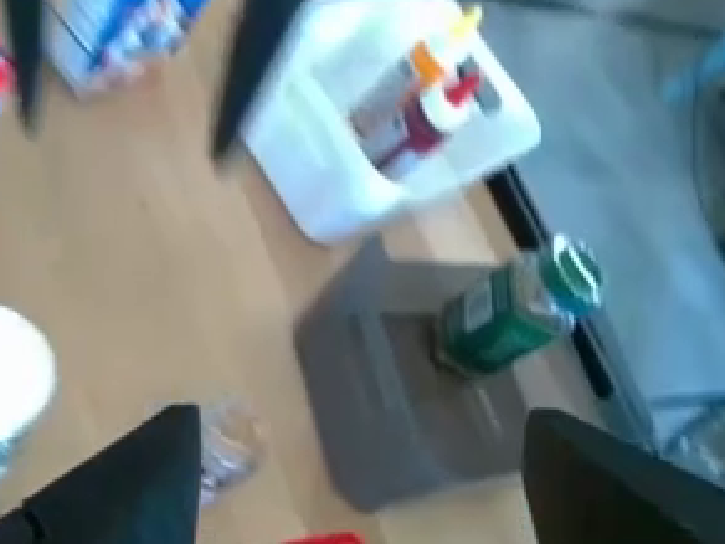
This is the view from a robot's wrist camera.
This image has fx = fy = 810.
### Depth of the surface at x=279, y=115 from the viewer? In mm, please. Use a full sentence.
Relative to the camera, the surface at x=279, y=115 sits at a depth of 498 mm.

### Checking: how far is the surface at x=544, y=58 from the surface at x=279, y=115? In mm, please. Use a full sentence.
Measured point to point, the surface at x=544, y=58 and the surface at x=279, y=115 are 2524 mm apart.

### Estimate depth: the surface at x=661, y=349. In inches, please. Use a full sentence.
Measured from the camera, the surface at x=661, y=349 is 92.9 in away.

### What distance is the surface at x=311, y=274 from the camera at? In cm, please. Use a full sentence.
The surface at x=311, y=274 has a depth from the camera of 50.9 cm.

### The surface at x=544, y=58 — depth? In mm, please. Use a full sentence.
From the lens, the surface at x=544, y=58 is about 2849 mm away.

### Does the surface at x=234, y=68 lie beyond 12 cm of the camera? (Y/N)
Y

